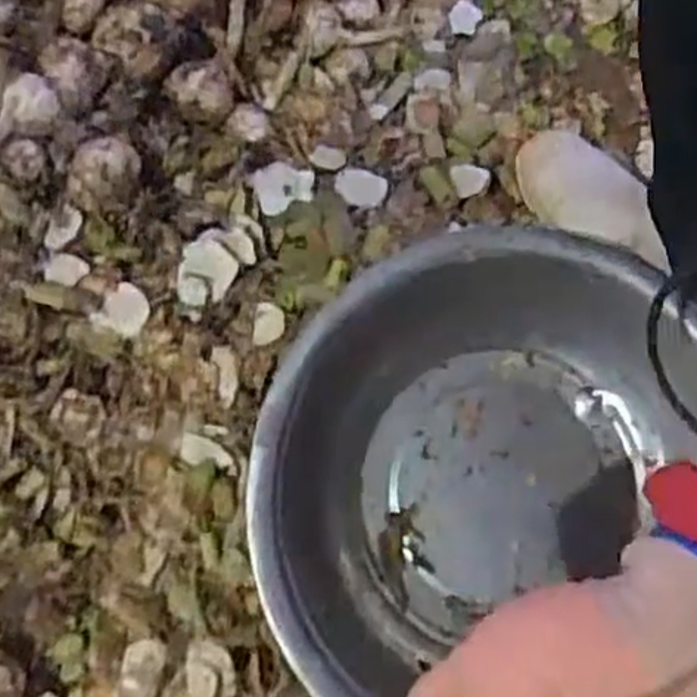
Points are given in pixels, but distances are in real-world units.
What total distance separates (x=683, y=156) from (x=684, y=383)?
0.157 meters

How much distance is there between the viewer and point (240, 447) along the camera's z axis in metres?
0.660

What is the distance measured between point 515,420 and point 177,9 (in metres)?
0.389

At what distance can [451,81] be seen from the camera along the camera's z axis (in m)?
0.746

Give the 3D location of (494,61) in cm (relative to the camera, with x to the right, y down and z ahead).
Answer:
(12.5, -24.5, 75.2)

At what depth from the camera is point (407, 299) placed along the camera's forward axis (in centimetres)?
60.1

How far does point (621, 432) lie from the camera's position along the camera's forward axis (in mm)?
656

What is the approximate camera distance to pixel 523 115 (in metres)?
0.766

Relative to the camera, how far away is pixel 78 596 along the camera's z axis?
0.678 metres

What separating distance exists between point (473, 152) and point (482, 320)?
18.0cm

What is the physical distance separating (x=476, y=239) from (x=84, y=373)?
0.974 ft

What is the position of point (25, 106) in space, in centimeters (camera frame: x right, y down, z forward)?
(-21.7, -16.5, 61.7)

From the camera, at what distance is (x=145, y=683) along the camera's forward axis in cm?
64.1

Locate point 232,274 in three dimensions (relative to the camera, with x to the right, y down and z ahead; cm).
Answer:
(-8.2, -5.5, 66.2)

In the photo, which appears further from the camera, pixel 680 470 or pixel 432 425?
pixel 432 425

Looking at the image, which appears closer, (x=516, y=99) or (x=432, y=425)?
(x=432, y=425)

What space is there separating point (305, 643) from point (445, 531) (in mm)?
134

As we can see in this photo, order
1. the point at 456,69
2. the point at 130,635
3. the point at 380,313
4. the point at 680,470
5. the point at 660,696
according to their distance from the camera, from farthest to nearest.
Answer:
1. the point at 456,69
2. the point at 130,635
3. the point at 380,313
4. the point at 680,470
5. the point at 660,696

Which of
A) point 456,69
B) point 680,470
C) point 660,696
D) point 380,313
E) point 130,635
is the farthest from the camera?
point 456,69

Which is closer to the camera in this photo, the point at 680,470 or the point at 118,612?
the point at 680,470

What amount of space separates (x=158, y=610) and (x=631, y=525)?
0.327 metres

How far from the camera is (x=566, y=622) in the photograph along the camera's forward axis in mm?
365

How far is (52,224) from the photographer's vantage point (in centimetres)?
65.4
